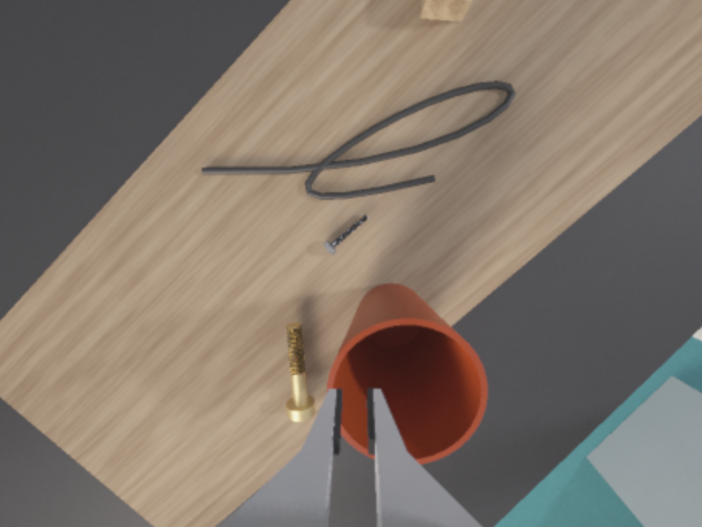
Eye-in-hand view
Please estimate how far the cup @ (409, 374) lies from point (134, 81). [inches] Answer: 11.2 inches
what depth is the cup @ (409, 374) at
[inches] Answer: 9.3 inches
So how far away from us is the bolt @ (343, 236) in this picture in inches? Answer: 10.0 inches
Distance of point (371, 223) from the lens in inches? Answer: 10.2 inches
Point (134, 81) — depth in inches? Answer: 9.8 inches
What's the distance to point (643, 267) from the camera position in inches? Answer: 10.1 inches
